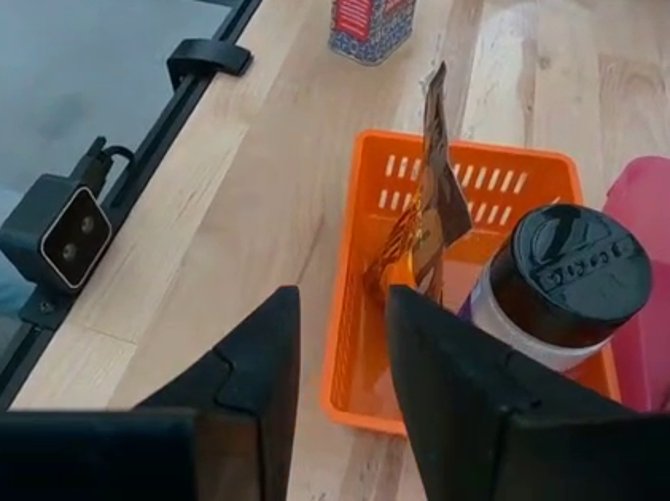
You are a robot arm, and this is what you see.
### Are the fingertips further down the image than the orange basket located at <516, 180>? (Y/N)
Y

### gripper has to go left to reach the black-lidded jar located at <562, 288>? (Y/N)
N

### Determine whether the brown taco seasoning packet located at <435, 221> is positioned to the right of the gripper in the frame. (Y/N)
Y

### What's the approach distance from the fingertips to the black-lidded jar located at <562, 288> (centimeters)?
4

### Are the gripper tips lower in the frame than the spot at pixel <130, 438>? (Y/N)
N

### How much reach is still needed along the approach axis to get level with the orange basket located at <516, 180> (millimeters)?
166

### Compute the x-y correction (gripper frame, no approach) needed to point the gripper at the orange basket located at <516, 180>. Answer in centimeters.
right 11, then down 2

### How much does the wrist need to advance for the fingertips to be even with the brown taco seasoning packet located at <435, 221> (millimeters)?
73

